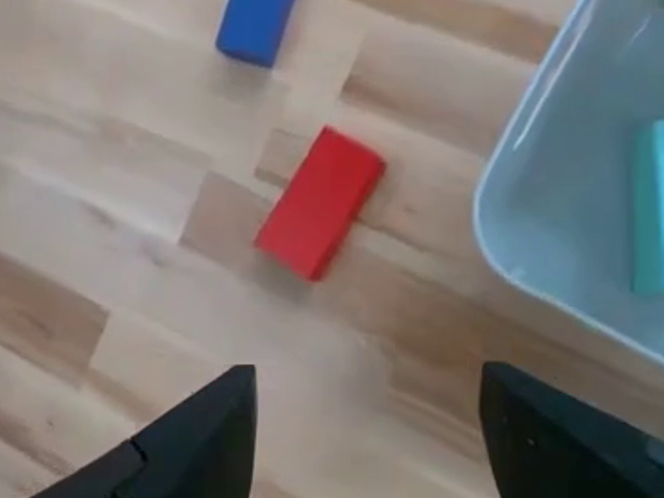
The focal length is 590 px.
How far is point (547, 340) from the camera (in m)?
0.243
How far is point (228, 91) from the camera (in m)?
0.279
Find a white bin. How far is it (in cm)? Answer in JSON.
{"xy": [544, 267], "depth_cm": 24.4}
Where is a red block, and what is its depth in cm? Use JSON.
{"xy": [322, 199], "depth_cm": 25.0}
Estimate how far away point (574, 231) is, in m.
0.241
